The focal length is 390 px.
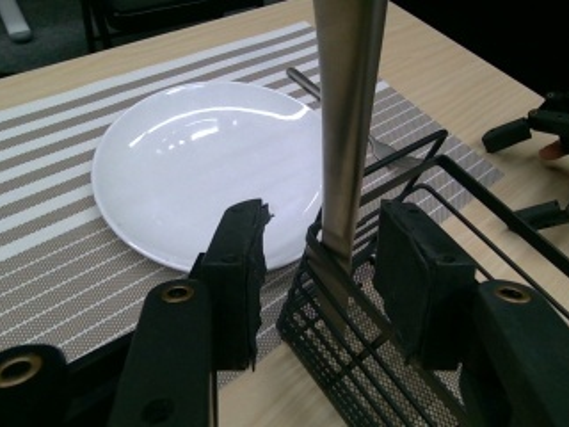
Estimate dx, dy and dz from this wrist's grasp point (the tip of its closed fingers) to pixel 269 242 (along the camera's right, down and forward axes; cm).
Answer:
(-2.2, 1.4, 16.7)

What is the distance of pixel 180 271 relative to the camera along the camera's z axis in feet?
0.871

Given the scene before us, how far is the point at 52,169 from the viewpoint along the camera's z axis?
306mm

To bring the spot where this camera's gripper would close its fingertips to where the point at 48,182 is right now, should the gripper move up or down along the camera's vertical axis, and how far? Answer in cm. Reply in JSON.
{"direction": "up", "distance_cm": 3.2}

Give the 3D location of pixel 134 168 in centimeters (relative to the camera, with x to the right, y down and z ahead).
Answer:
(-11.8, -3.6, 30.5)

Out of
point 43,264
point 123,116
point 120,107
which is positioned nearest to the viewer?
point 43,264

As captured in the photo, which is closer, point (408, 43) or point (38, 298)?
point (38, 298)

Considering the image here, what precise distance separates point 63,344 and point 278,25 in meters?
0.409

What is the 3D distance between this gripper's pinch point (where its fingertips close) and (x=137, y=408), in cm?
7.4

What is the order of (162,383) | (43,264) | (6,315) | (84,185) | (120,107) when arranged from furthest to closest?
(120,107), (84,185), (43,264), (6,315), (162,383)

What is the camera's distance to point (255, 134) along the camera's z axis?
34.5cm

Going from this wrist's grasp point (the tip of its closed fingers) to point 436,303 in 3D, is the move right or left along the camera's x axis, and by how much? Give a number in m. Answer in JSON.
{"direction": "right", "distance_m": 0.018}

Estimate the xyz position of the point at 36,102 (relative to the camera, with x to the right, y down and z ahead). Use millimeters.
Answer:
(-224, -100, 349)

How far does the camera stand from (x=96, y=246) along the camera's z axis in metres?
0.271

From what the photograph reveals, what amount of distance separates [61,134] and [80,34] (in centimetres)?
145.3

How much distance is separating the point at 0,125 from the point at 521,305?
15.53 inches

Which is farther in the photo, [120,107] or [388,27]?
[388,27]

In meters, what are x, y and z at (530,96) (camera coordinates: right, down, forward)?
(0.289, -0.137, 0.446)

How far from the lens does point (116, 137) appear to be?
0.312 metres

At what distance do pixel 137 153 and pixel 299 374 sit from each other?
210 mm

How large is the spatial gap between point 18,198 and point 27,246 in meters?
0.045

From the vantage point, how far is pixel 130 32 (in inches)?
36.32

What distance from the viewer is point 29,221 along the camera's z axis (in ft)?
0.909

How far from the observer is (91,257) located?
10.46 inches

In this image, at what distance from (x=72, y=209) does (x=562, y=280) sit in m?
0.380

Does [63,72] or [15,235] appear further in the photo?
[63,72]

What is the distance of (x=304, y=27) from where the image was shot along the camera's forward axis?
0.475 m
